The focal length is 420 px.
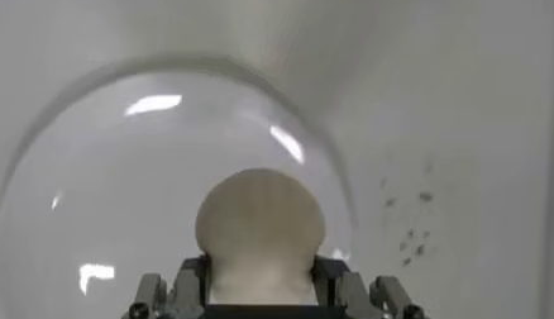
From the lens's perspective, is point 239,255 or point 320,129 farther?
point 320,129

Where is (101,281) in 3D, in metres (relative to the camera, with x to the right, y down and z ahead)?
(-0.156, 0.109, 0.359)

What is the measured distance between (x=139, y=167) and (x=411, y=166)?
0.893ft

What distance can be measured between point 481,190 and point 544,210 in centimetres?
8.2

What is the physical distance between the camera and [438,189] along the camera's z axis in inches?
17.74

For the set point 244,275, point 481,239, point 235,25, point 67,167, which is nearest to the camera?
point 244,275

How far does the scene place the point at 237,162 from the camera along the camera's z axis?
1.287 feet

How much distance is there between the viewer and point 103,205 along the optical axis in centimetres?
36.1

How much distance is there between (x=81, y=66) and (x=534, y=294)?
52.3 centimetres

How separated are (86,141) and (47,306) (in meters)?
0.146

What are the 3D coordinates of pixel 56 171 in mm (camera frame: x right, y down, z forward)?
(-188, 10, 342)

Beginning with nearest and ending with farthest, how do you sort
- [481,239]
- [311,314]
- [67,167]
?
[311,314] → [67,167] → [481,239]

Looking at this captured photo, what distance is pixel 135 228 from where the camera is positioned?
1.210 ft

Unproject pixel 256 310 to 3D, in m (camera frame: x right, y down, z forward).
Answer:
(-0.008, 0.056, 0.155)

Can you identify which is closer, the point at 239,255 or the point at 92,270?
the point at 239,255

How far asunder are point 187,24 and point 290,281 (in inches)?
10.88

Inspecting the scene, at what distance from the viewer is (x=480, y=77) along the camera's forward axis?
470mm

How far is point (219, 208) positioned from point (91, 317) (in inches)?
8.54

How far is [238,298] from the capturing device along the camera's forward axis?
21.5cm

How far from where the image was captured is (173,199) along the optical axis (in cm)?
37.8

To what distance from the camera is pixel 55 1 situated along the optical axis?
367mm

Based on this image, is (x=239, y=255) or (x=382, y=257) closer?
(x=239, y=255)

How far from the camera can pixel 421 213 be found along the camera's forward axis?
0.444 metres
